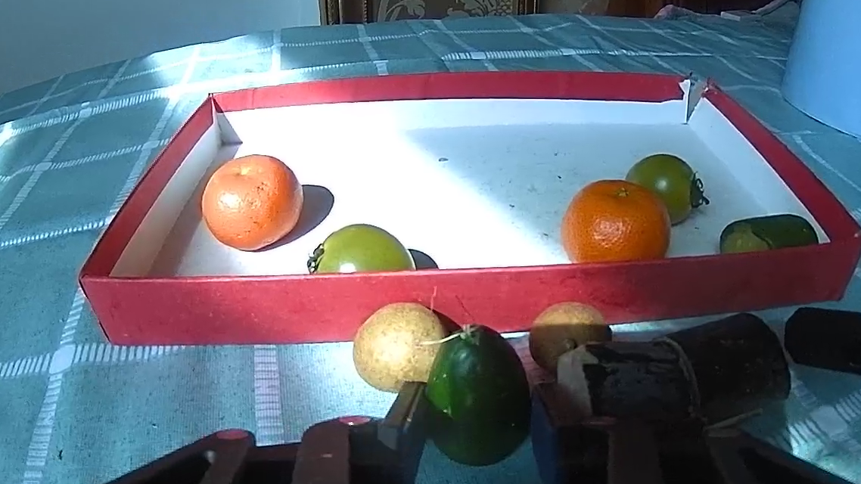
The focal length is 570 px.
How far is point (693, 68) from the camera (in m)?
0.503
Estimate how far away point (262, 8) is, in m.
0.752
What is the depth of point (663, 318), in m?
0.205
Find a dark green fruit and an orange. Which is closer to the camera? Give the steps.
Dark green fruit: at (477, 386), depth ~ 13.3 cm
Orange: at (616, 218), depth ~ 20.7 cm
Depths: 13.3 < 20.7
Closer: dark green fruit
